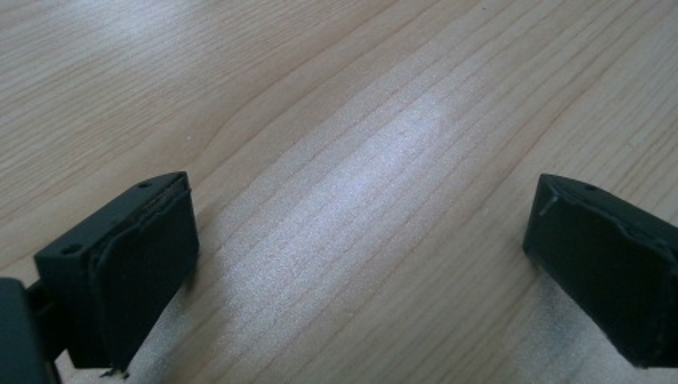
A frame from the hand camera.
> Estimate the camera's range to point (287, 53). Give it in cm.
12.8 cm
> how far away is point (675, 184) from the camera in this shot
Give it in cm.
11.1 cm
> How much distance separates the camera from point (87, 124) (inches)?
4.5 in
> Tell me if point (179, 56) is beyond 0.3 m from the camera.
Nope
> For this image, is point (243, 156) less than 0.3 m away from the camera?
Yep
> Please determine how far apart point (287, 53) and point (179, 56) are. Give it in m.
0.039 m
